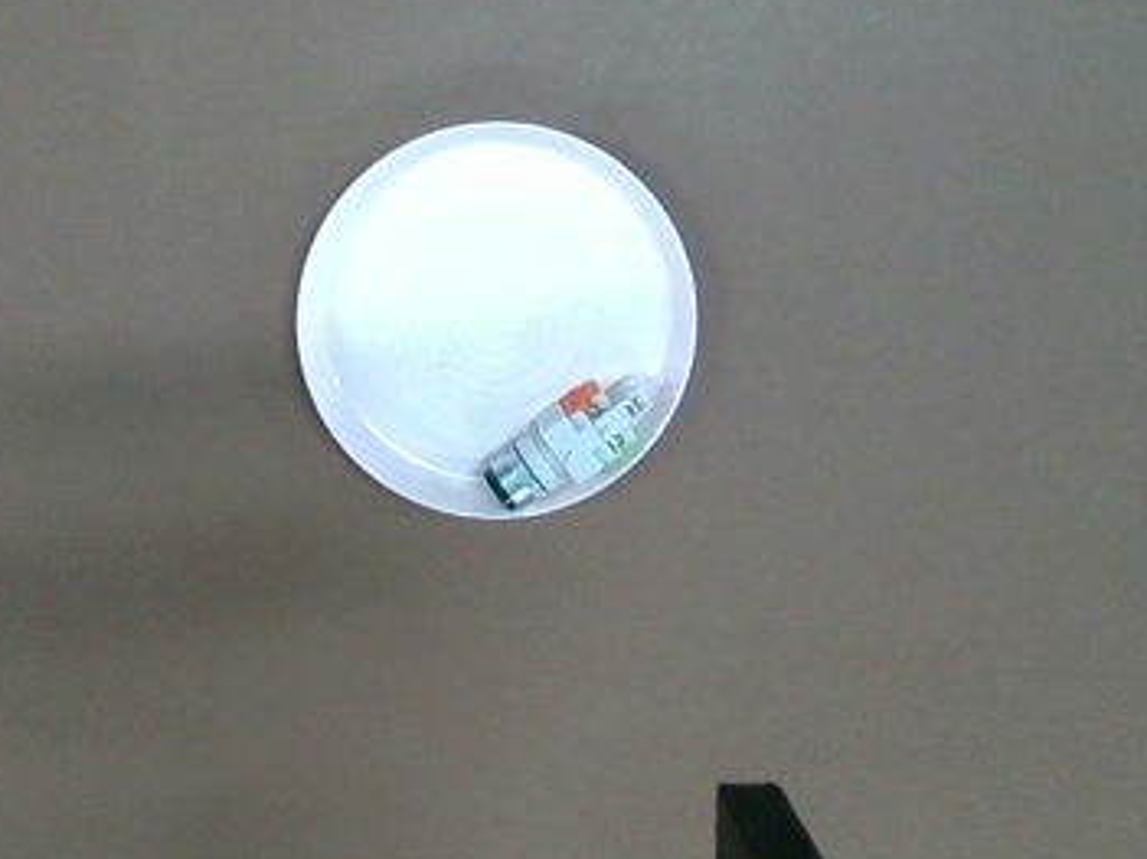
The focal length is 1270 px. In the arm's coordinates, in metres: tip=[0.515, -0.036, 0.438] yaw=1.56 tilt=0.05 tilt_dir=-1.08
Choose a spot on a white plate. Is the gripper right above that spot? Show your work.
White plate: at (455, 298)
Spot straight below the gripper: (434, 348)
Gap right in the picture ~ 0.011 m
Gap up in the picture ~ 0.023 m
Picture right, in the arm's axes = (cos(yaw), sin(yaw)) = (cos(1.56), sin(1.56)) = (0.011, 1.000)
Picture up, in the arm's axes = (-sin(yaw), cos(yaw)) = (-1.000, 0.011)
Move = gap right * picture right + gap up * picture up = 0.011 * (0.011, 1.000) + 0.023 * (-1.000, 0.011) = (-0.023, 0.011) m
Goal = tip + move = (0.515, -0.036) + (-0.023, 0.011) = (0.492, -0.025) m
Length of the move = sqrt((-0.023)**2 + 0.011**2) = 0.025 m
Lined up (within 0.02 m)? 0.025 >= 0.02, so no
